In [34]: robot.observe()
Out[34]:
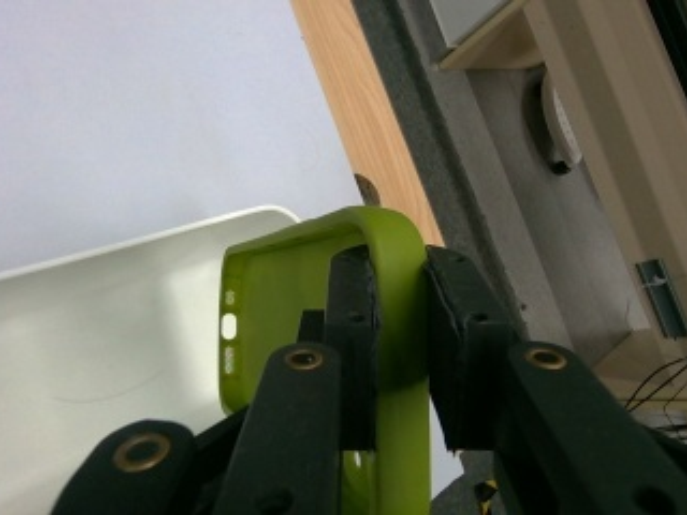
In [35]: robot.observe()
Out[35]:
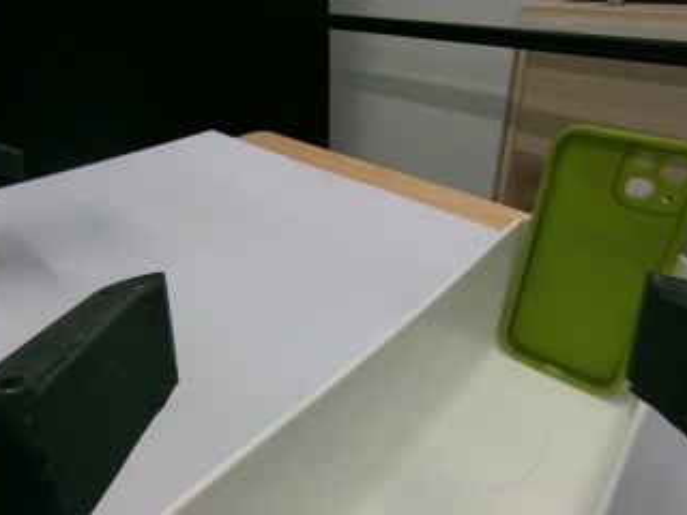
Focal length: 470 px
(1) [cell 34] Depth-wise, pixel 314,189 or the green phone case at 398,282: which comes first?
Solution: The green phone case at 398,282.
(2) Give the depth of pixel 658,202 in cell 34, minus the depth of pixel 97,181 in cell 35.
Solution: 54.7 cm.
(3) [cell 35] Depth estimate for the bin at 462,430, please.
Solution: Roughly 26.2 cm.
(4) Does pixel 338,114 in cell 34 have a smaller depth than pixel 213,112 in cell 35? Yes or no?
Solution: Yes.
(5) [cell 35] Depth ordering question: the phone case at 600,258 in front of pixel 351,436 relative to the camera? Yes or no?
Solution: No.
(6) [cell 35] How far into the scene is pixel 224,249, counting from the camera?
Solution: Roughly 44.2 cm.
